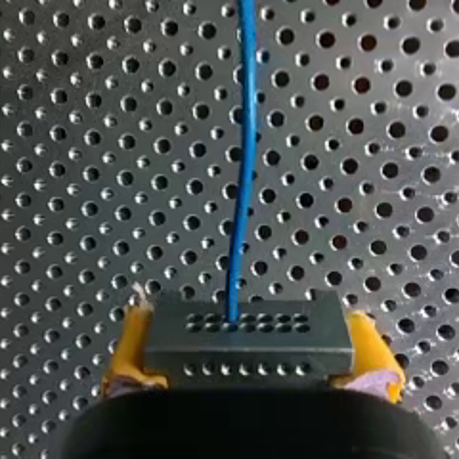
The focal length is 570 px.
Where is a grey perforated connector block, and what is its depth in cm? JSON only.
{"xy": [285, 349], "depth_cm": 10.9}
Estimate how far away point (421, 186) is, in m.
0.290
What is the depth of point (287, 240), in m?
0.308
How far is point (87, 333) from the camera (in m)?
0.342
